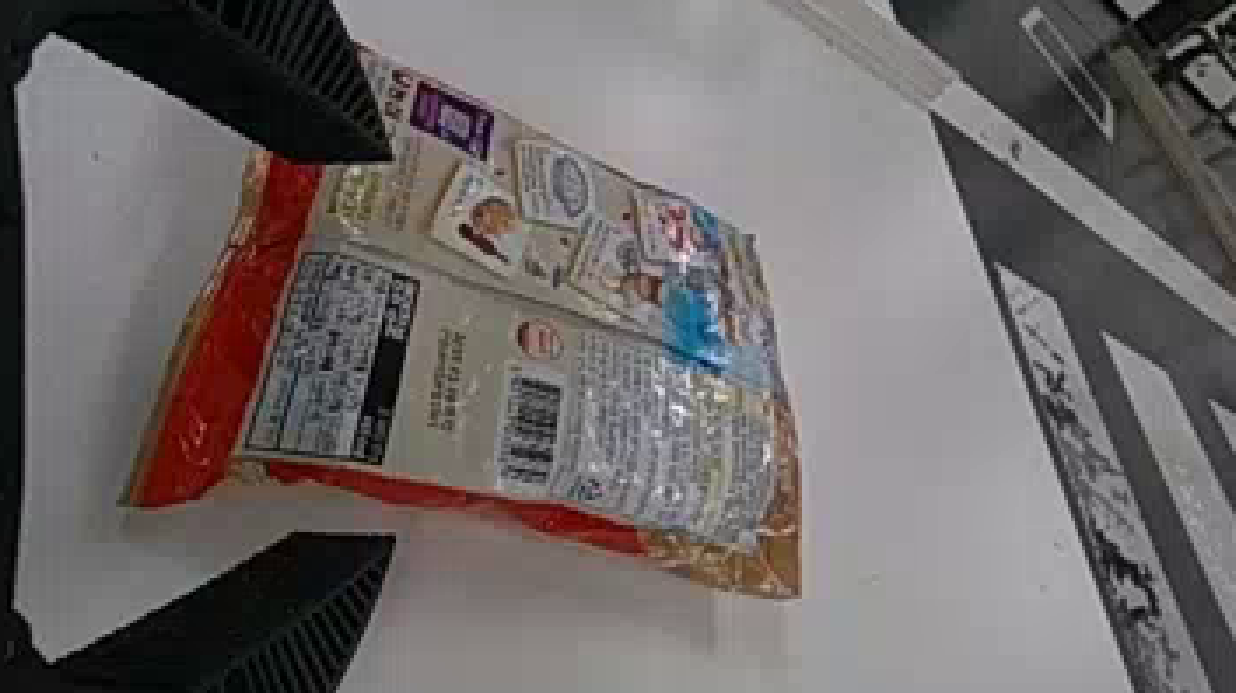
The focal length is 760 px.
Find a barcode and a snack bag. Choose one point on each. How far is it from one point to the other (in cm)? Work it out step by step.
Barcode: at (537, 397), depth: about 23.4 cm
Snack bag: at (481, 337), depth: about 23.5 cm
Offset across the image: about 2.5 cm
Depth offset = 23.5 - 23.4 = 0.1 cm
Total distance = sqrt(offset across the image^2 + depth offset^2) = sqrt(2.5^2 + 0.1^2) = 2.5 cm
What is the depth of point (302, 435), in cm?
19.9
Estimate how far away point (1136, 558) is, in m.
2.264
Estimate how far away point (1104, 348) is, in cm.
303.4
